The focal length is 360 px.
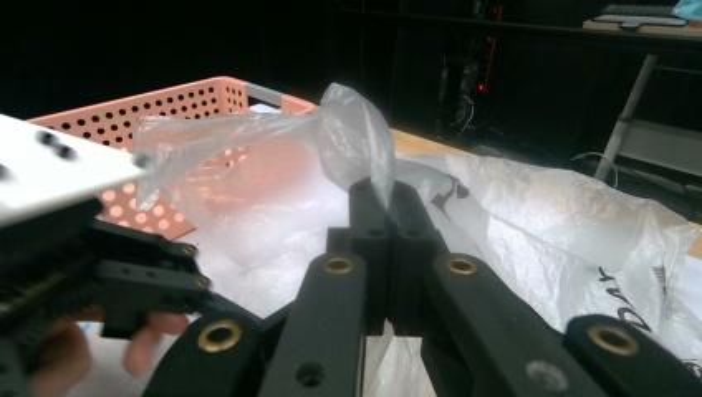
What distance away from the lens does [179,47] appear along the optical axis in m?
1.188

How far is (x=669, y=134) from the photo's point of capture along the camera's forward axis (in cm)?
127.0

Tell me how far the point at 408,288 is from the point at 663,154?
166.8 cm

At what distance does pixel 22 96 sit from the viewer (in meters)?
0.911

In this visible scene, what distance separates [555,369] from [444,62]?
70.82 inches

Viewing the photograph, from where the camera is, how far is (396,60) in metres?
1.555

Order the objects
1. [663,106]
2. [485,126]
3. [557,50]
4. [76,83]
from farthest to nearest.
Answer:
1. [485,126]
2. [557,50]
3. [663,106]
4. [76,83]

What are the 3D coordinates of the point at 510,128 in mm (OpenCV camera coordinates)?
(789, -346, 1767)

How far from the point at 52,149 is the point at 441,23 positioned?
112.4 cm

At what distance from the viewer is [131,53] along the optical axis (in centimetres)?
107.6

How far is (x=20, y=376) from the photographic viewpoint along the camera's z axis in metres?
0.116

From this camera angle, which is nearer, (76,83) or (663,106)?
(76,83)

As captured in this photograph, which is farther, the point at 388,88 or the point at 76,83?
the point at 388,88

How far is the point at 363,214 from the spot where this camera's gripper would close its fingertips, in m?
0.019

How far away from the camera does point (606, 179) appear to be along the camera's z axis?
1.448m

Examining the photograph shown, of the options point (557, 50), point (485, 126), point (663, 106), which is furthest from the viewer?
point (485, 126)

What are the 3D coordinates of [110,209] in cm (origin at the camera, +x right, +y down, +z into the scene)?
(-19.1, 0.9, 28.4)

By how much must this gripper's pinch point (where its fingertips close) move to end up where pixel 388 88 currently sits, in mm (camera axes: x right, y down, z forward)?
(162, -502, 1510)

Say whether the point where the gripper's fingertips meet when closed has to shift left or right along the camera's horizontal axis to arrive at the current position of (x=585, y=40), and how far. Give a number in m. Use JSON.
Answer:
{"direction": "right", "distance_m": 0.544}

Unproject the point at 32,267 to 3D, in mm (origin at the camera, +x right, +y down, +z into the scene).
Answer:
(-124, 27, 140)

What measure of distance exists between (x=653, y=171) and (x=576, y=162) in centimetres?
26.3

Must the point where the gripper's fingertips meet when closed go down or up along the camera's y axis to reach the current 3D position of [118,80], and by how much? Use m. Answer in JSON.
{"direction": "up", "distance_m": 0.361}

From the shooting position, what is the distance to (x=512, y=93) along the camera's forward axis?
1703 millimetres

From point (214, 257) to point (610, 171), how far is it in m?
1.628

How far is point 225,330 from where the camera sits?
0.060 meters

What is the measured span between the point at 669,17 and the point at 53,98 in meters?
1.655
